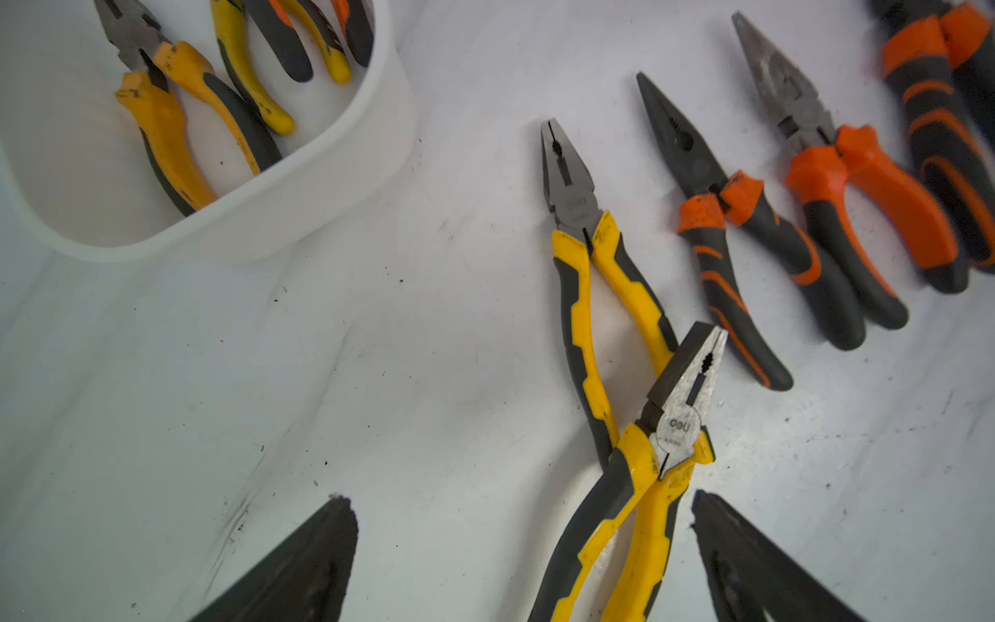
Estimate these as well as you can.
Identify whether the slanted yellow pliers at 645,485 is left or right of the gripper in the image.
Right.

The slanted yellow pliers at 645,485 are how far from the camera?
Approximately 14.4cm.

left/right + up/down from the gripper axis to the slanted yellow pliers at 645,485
Right by 5.4cm, then down by 3.6cm.

